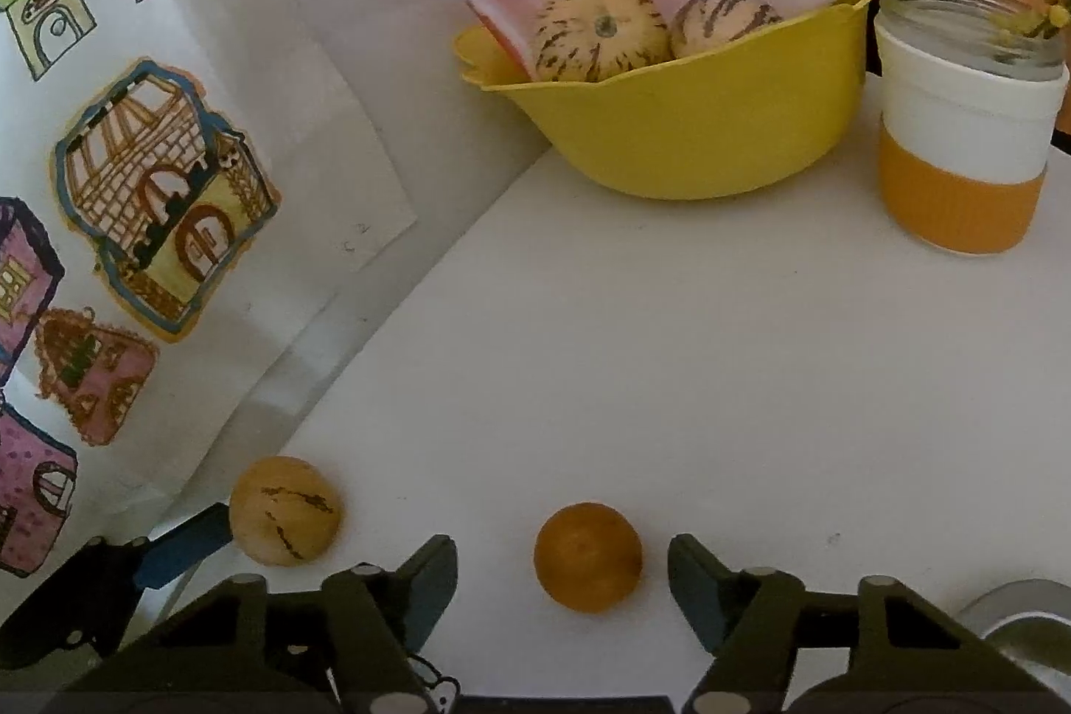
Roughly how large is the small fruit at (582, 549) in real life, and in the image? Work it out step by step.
Actual span ~ 3.2 cm
Edges: (555, 513), (620, 600)
Apparent span = sqrt((620 - 555)**2 + (600 - 513)**2) = 109 px
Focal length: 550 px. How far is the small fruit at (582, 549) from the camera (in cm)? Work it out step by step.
Depth = focal length * actual span / apparent span = 550 * 3.2 / 109 = 16.1 cm
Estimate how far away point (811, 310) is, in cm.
19.9
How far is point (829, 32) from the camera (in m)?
0.14
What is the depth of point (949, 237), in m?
0.18
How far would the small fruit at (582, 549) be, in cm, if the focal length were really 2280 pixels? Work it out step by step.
Depth = focal length * actual span / apparent span = 2280 * 3.2 / 109 = 66.9 cm
